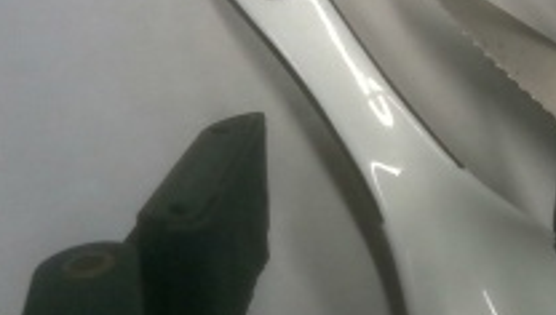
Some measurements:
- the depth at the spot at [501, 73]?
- 4.6 in
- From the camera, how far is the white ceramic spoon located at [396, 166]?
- 4.2 in
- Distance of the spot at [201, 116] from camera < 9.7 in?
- yes
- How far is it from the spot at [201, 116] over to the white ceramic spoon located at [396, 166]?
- 1.6 in
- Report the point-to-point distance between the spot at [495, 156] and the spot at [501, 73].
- 0.7 in
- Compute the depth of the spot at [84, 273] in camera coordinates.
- 2.6 in
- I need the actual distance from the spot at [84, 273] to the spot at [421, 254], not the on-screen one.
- 2.4 in
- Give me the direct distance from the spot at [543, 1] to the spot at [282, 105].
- 2.4 in
